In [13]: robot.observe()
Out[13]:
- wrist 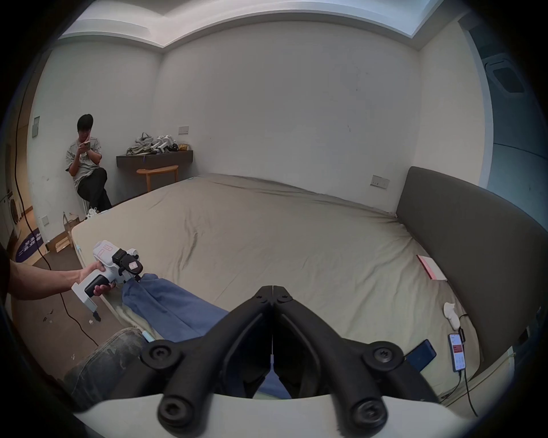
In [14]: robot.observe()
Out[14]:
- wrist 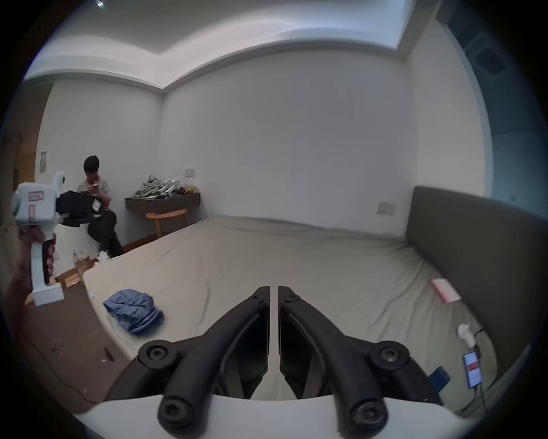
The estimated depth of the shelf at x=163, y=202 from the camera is 1.33 metres.
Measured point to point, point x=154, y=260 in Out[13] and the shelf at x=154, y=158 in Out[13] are 1.25 metres apart.
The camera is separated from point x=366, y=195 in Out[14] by 1.27 metres.
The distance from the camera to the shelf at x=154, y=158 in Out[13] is 1.18 metres.
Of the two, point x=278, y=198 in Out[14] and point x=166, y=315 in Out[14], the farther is point x=278, y=198 in Out[14].
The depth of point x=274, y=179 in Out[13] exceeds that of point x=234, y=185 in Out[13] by 0.22 metres.
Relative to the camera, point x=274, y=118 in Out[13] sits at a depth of 1.29 metres.
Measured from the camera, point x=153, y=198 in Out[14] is 1.37 metres away.
